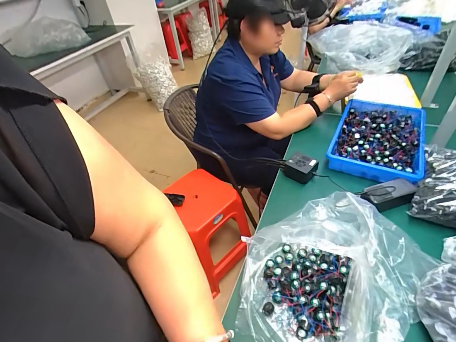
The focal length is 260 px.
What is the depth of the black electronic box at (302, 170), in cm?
76.6
